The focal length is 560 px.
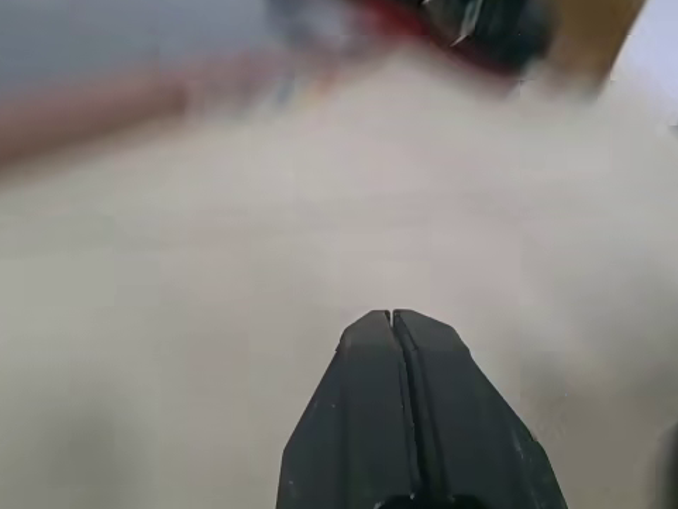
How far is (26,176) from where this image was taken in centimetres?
18.3

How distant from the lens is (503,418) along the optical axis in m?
0.066

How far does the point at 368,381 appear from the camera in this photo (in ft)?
0.231

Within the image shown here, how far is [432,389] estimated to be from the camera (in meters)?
0.069

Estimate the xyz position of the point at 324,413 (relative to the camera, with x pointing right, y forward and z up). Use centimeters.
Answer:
(-0.2, 6.8, -2.0)

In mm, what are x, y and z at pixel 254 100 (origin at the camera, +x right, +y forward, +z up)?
(-41, 274, 74)

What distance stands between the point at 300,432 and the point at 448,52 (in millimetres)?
366

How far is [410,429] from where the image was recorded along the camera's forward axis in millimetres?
63

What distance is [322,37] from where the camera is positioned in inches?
14.34

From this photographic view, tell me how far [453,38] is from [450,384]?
34.9 cm

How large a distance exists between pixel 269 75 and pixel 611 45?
36.6 cm

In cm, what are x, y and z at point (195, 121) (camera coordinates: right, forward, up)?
(-6.2, 24.3, 5.7)

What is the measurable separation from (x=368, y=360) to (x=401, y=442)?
0.048 ft

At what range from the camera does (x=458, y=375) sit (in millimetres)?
71

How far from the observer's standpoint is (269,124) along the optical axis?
0.894ft

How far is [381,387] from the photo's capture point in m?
0.069

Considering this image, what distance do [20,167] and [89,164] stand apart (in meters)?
0.024
